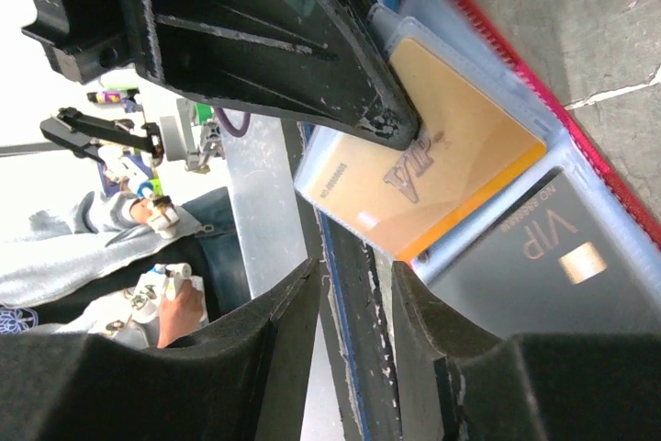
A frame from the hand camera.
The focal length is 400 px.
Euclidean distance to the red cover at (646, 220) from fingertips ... 3.6 inches
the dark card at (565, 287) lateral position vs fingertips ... Right by 2.5 inches
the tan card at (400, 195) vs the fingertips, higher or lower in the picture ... Higher
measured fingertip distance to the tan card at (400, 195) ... 1.3 inches
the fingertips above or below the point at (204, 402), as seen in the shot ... Above
